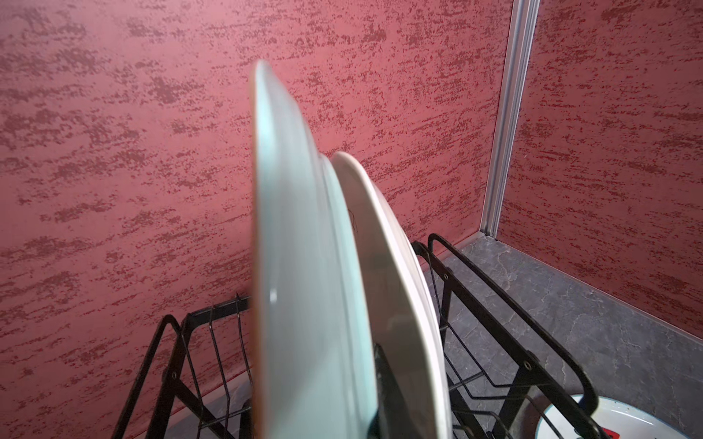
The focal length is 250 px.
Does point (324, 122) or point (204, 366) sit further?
point (204, 366)

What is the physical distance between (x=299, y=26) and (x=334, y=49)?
2.08 inches

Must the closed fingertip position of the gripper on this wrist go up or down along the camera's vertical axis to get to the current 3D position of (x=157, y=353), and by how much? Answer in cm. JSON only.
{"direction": "down", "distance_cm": 14.0}

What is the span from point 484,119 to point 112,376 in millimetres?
806

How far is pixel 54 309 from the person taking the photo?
0.290 m

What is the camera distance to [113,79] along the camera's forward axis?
0.243 meters

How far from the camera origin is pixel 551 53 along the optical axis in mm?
489

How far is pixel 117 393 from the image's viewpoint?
0.366 meters

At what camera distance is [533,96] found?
21.24 inches

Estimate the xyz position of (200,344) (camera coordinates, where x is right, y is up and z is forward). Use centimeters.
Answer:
(-24.3, -19.4, 40.5)

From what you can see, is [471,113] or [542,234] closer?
[471,113]

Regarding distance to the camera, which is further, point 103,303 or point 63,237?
point 103,303

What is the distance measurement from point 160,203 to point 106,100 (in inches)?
4.27

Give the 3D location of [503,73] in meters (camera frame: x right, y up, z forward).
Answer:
(0.342, 0.300, 0.547)

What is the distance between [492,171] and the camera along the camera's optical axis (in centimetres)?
64.7

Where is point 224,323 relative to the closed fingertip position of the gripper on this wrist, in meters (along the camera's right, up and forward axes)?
(-0.206, -0.114, 0.319)

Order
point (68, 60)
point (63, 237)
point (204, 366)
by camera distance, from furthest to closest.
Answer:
point (204, 366), point (63, 237), point (68, 60)

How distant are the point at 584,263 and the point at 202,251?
77.6cm

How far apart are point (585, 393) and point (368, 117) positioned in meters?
0.376

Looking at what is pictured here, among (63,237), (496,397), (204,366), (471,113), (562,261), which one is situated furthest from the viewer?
(562,261)

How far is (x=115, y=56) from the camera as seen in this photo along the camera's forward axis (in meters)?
0.239

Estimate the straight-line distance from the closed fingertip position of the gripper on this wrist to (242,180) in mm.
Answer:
302

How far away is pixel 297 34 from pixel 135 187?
0.257 metres

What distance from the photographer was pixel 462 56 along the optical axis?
0.465 meters

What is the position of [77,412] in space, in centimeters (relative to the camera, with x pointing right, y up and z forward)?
(-38.2, -25.5, 34.7)

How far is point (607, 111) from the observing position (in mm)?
449

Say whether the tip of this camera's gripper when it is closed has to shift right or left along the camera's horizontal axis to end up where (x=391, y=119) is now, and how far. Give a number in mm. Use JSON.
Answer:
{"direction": "right", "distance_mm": 75}
